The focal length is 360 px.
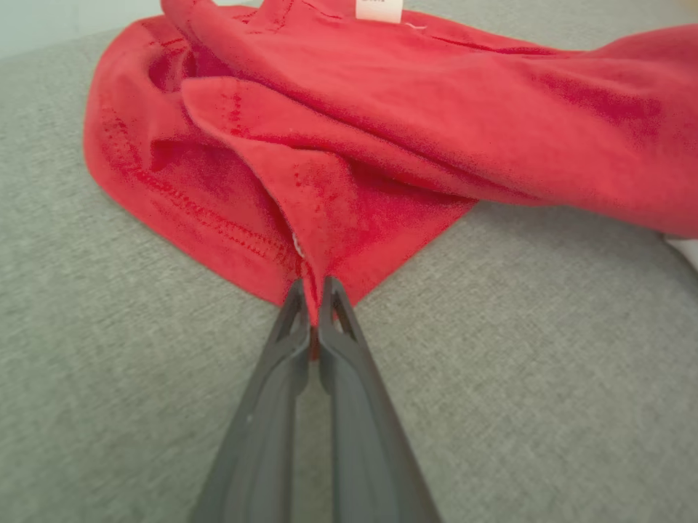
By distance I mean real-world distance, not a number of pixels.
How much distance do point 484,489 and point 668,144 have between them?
4.16 inches

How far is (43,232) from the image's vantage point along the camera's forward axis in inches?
3.87

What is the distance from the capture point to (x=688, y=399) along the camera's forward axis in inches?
4.49

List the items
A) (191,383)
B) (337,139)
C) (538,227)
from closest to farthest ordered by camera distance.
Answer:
(191,383)
(337,139)
(538,227)

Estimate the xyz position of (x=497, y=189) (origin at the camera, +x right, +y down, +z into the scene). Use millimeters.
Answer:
(47, -23, 117)

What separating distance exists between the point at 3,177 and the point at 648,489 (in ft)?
0.71

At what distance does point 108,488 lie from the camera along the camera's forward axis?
0.232ft

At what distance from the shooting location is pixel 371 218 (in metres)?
0.12

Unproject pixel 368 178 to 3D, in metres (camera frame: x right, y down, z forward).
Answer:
(0.007, -0.029, 0.122)

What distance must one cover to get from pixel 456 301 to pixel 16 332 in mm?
123

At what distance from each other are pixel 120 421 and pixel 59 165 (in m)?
0.09

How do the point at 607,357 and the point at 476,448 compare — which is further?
the point at 607,357

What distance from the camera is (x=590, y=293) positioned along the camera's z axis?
12.5 centimetres

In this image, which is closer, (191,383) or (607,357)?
(191,383)

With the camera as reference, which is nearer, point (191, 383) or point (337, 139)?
point (191, 383)

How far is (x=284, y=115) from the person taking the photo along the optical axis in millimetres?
109

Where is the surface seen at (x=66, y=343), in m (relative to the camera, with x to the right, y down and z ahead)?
(-0.072, 0.021, 0.083)

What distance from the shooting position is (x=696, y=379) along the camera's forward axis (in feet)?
0.39

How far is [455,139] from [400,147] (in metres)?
0.02

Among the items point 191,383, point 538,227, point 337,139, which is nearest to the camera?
point 191,383

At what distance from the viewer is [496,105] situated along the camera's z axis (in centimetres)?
11.5

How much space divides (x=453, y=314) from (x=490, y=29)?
0.689 ft

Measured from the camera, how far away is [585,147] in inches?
4.30
